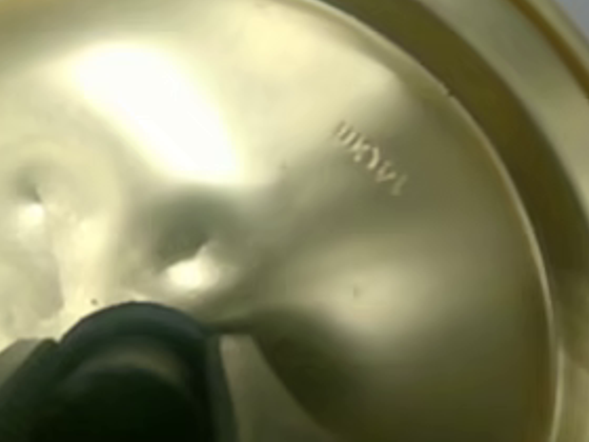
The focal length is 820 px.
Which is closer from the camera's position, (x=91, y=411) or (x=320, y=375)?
(x=91, y=411)

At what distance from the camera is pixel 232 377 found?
110 millimetres

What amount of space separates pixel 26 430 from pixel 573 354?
92 mm

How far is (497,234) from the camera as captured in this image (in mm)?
145

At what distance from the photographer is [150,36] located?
0.136m

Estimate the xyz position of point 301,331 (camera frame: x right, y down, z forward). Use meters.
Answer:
(0.001, 0.019, 0.144)

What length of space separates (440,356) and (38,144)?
0.259ft

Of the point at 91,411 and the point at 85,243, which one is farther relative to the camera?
the point at 85,243

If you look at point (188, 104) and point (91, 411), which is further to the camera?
point (188, 104)

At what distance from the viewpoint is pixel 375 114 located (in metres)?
0.141

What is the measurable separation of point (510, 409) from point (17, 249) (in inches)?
3.57

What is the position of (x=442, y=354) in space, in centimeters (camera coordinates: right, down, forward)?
(2.6, 2.3, 14.6)

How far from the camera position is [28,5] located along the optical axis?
0.436ft

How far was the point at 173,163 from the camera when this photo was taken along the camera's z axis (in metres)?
0.140

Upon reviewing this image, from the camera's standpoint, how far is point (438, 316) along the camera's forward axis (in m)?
0.146

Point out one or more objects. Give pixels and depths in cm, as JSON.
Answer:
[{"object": "lid", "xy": [348, 32], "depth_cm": 13.8}]

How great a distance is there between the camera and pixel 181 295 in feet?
0.465
